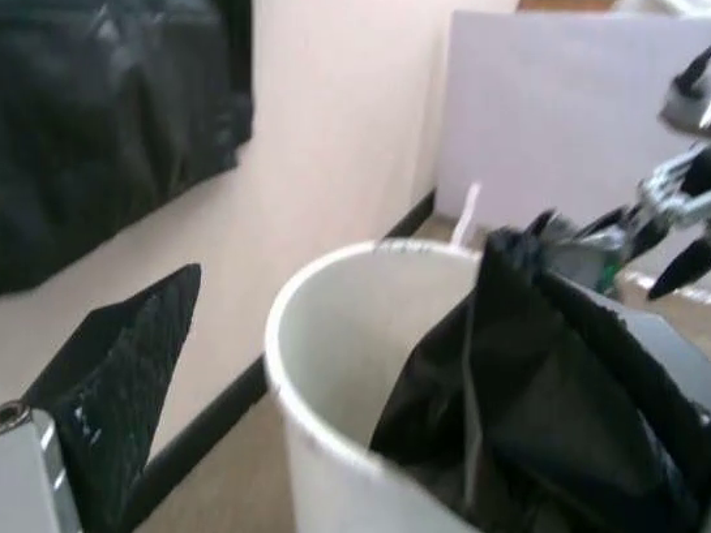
From the viewpoint of this photo, point 206,24 is 44.1 cm away.
From the viewpoint of this photo, point 509,175 is 114.1 cm away.
In this photo, of point 365,301 and point 238,465, the one closer to the camera is point 365,301.
From where the picture was taken, point 166,455 is about 53.1 cm away.
